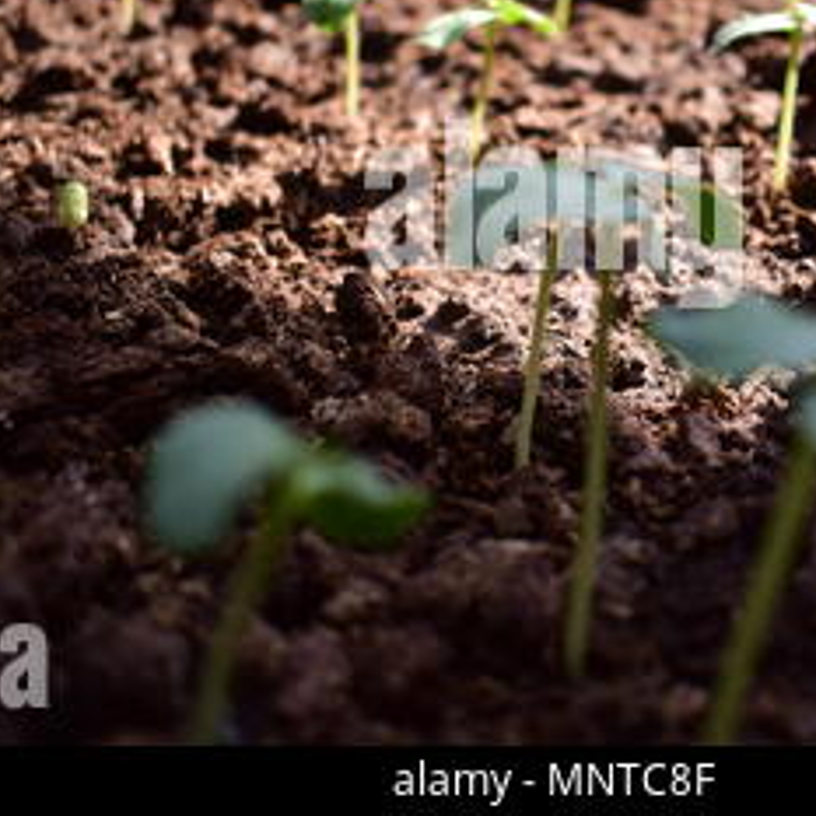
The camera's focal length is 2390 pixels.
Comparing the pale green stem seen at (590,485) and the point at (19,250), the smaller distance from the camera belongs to the pale green stem seen at (590,485).
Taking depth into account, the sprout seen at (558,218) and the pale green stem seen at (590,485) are 1.3 inches apart.
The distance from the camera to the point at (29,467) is 12.3 inches.
